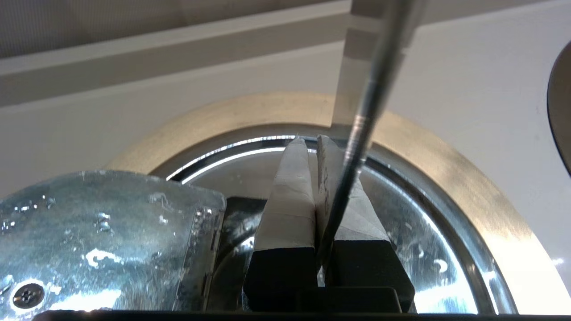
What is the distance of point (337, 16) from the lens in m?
0.239

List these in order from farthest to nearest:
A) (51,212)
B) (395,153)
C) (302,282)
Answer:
(395,153)
(51,212)
(302,282)

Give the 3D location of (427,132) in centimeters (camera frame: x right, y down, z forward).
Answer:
(10.0, -2.3, 20.3)

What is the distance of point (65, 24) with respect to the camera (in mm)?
224

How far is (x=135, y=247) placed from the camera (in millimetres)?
157

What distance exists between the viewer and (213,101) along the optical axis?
0.235 m

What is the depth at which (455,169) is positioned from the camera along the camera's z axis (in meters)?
0.189

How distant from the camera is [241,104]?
8.54 inches

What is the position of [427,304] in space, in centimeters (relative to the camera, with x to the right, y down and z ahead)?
(7.7, 7.6, 15.7)

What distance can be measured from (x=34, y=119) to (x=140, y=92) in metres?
0.086

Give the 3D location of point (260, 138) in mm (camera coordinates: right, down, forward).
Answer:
(-18, -19, 204)

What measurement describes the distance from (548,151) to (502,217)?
2.86 inches

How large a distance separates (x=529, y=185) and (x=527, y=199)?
0.034 feet

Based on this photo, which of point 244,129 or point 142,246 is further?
point 244,129

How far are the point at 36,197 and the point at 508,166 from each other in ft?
0.944

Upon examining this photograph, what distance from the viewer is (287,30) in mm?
237

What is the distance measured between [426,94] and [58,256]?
0.264 metres

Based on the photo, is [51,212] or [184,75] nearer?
[51,212]

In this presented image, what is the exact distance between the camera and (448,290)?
6.27 inches

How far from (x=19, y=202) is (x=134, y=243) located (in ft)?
0.191

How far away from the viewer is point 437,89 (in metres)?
0.233

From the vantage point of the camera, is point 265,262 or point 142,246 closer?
point 265,262

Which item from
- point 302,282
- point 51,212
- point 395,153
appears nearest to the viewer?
point 302,282
